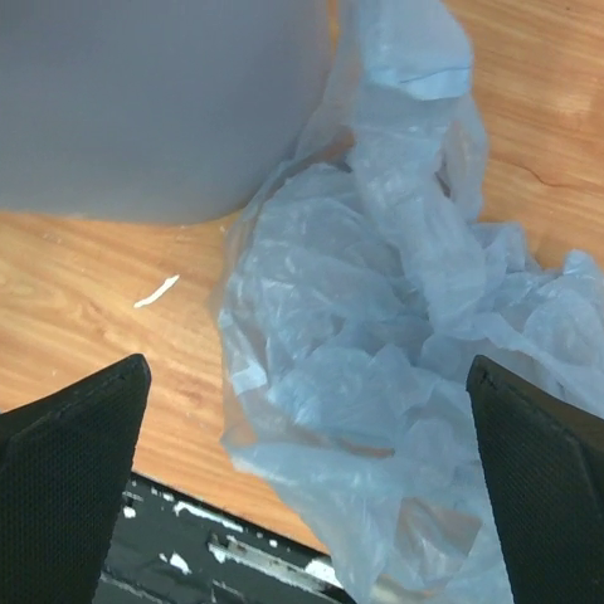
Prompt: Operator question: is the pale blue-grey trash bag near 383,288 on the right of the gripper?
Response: yes

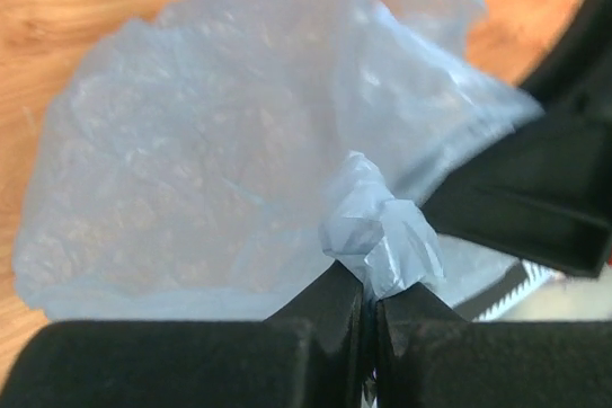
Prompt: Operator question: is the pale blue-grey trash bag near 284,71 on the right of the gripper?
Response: no

